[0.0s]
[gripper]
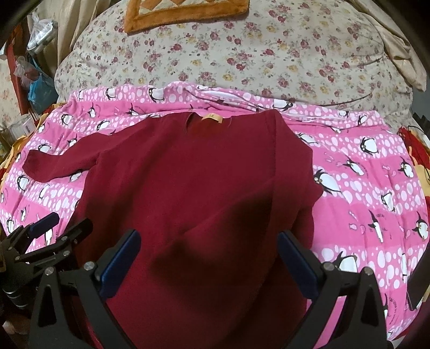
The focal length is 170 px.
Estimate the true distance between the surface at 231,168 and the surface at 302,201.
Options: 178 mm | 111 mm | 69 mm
111 mm
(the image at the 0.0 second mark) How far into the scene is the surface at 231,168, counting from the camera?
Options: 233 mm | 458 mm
233 mm
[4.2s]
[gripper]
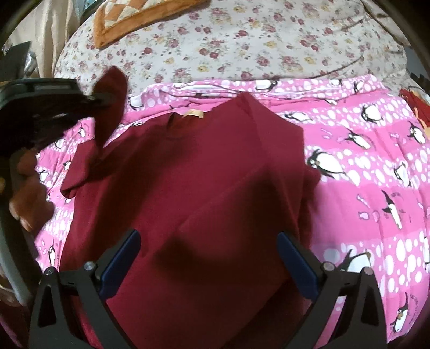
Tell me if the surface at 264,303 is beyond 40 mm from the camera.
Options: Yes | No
Yes
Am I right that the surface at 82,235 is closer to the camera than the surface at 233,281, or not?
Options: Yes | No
No
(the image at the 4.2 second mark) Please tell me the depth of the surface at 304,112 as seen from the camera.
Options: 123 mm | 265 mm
265 mm
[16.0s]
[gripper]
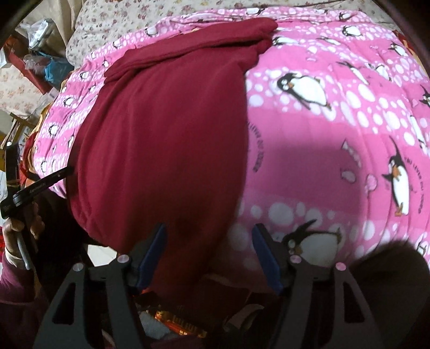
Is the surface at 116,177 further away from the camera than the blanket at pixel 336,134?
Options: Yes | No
Yes
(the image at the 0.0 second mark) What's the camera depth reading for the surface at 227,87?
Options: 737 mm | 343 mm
343 mm
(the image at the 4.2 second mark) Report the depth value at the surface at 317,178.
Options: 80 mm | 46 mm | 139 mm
139 mm
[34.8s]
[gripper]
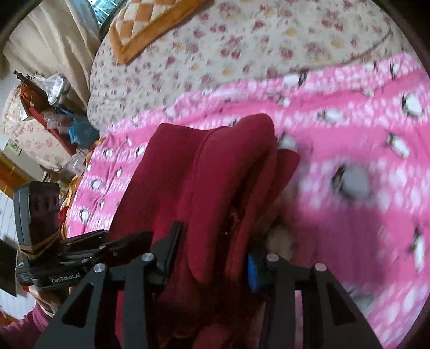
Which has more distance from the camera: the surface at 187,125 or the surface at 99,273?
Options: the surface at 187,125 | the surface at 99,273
the surface at 187,125
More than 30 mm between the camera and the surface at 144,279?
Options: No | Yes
Yes
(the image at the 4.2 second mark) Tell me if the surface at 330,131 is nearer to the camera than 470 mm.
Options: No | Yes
Yes
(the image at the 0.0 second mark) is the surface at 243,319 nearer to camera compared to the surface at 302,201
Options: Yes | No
Yes
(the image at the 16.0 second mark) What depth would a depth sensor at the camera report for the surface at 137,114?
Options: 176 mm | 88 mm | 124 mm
176 mm
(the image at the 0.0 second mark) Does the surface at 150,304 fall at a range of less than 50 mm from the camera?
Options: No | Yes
No
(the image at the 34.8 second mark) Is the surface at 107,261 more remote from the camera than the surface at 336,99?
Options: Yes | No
No
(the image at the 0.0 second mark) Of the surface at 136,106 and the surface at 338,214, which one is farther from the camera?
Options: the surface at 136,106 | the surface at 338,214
the surface at 136,106
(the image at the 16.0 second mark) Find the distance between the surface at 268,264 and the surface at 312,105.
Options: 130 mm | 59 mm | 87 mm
130 mm
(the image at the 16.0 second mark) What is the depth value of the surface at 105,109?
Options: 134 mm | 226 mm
226 mm
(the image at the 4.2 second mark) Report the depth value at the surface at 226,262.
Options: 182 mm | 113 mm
113 mm
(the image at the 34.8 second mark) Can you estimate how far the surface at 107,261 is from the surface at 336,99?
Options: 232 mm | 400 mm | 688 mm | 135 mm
400 mm
